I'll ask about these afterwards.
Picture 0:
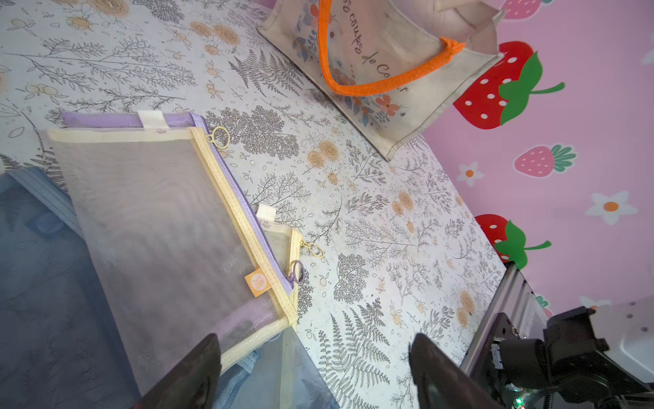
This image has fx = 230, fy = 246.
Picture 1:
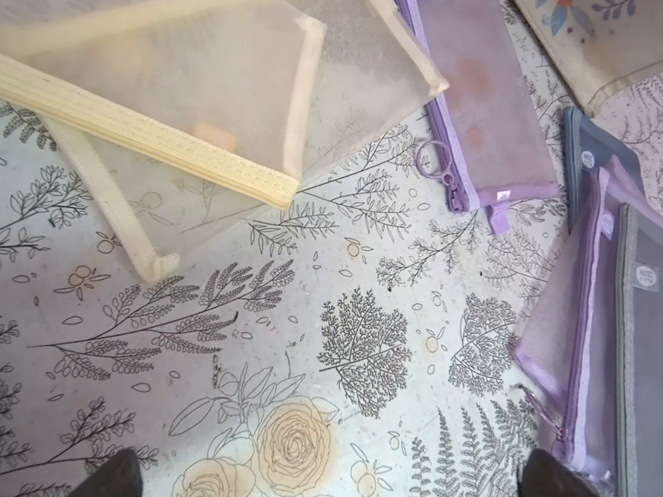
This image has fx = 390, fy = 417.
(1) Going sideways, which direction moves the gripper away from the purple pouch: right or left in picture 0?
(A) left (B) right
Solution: B
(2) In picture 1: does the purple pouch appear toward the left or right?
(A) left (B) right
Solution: B
